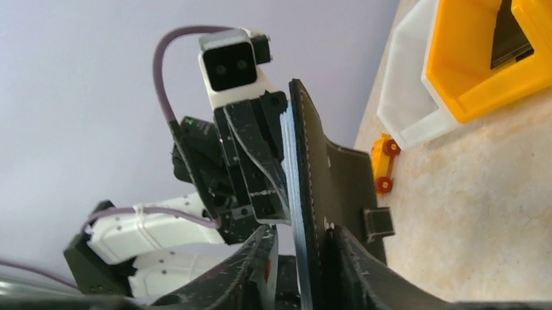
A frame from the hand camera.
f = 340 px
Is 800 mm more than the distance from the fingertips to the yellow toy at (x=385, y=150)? Yes.
